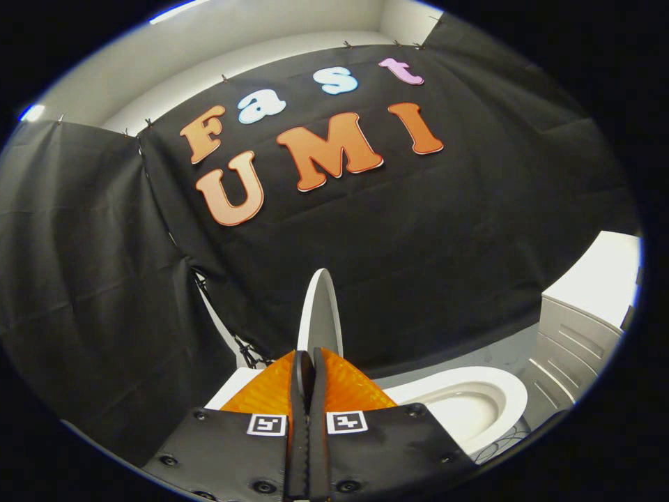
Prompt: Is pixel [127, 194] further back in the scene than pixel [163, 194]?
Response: no

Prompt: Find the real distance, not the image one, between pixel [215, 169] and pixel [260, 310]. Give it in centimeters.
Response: 88.6 cm

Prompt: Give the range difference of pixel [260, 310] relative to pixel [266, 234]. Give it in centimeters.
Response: 16.4 cm

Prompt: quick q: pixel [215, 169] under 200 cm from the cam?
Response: yes

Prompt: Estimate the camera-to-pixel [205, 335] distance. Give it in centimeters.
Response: 94.8 cm

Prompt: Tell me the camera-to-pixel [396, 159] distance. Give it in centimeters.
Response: 89.7 cm

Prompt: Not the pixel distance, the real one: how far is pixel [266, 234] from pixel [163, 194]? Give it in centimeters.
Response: 69.1 cm

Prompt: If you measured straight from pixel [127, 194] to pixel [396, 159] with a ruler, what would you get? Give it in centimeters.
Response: 132.9 cm

